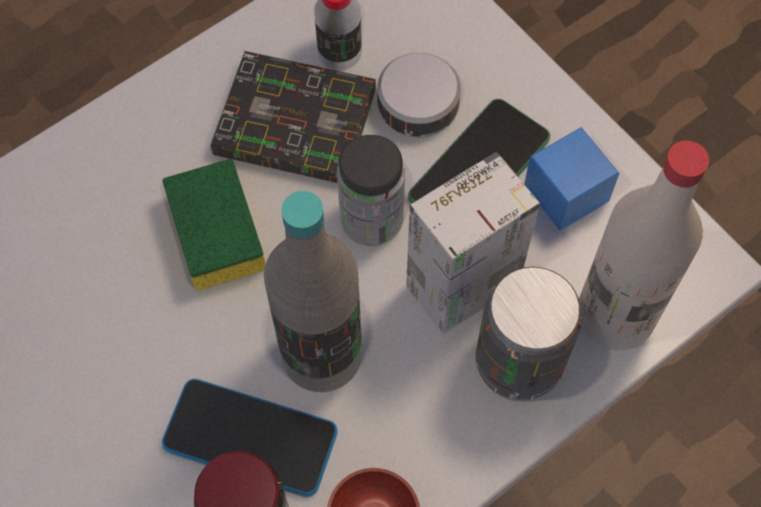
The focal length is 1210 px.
**Question:** What's the depth of the can at 418,94 in this frame? Answer in cm. Answer in JSON.
**Answer:** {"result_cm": 122}

**Question:** the depth at the jar at 527,333? Answer in cm. Answer in JSON.
**Answer:** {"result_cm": 101}

**Question:** ok so the spot at 616,6 and the box at 468,239, which one is further away from the camera in this shot
Answer in JSON.
**Answer:** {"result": "spot at 616,6"}

